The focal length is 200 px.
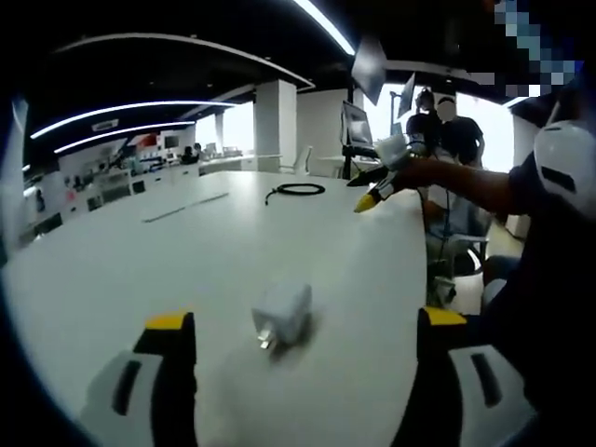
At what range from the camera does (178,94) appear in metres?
3.62

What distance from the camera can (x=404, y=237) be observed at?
32.8 centimetres

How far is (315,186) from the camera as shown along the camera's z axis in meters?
0.69

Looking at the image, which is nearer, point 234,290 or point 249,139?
point 234,290

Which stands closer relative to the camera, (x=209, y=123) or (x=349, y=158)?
(x=349, y=158)

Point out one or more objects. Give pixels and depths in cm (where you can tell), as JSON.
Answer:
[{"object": "coiled black Type-C cable", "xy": [295, 190]}, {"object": "white charger adapter", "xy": [282, 315], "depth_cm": 12.9}]

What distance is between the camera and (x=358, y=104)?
4316mm

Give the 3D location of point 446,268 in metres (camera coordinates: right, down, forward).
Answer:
(0.706, 0.208, 0.776)

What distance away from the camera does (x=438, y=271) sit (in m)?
0.83

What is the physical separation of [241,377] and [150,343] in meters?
0.08

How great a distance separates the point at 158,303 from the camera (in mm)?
171

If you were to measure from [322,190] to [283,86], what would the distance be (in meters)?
4.61

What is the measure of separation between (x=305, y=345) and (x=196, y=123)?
27.830 ft

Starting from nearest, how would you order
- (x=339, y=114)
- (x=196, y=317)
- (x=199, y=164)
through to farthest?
(x=196, y=317), (x=199, y=164), (x=339, y=114)

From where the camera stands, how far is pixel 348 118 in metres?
0.86

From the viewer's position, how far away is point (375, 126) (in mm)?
4326

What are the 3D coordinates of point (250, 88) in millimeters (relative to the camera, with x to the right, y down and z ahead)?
(-1467, -3899, 4549)

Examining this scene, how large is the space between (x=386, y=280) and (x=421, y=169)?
0.29 m
